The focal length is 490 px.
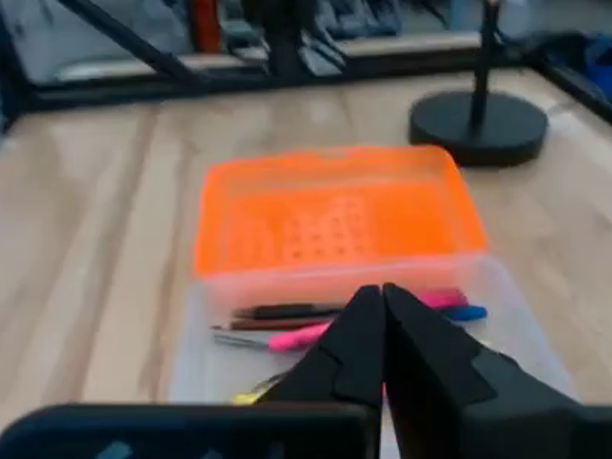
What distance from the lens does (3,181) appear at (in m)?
0.518

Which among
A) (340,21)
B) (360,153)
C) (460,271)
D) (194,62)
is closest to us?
(460,271)

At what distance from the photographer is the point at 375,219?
16.40 inches

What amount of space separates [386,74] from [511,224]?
13.91 inches

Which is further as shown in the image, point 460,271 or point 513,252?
point 513,252

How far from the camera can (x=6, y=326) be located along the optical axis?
358mm

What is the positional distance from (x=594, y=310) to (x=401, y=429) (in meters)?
0.313

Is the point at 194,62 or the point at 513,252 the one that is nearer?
the point at 513,252

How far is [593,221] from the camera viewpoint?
1.358ft

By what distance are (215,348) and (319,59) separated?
0.485 meters

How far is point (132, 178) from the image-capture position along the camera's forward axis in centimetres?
51.0

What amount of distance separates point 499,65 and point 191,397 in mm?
639

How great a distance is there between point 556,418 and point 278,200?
1.333 ft

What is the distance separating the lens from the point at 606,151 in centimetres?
50.5

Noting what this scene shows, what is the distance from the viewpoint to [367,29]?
213.5 centimetres

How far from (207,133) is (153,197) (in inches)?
5.28

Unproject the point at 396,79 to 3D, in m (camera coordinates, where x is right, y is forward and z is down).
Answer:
(0.130, 0.690, -0.215)

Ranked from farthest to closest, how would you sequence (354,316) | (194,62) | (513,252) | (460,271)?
(194,62)
(513,252)
(460,271)
(354,316)

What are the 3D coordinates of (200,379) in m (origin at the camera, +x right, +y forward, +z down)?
(-0.065, 0.308, 0.093)

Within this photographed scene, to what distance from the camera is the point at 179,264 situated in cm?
40.0

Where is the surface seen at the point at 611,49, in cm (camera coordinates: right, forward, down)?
(166.4, 254.1, -98.5)

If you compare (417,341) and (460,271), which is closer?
(417,341)

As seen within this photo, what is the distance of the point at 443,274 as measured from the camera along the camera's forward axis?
13.35 inches
